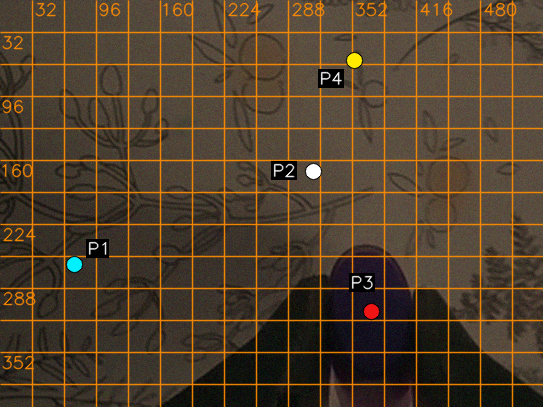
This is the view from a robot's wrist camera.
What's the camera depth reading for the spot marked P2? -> around 171mm
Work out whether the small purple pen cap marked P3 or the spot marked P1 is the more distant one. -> the spot marked P1
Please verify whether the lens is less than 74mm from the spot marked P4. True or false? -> false
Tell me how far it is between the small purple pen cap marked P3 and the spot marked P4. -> around 69mm
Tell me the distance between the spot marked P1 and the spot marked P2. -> around 55mm
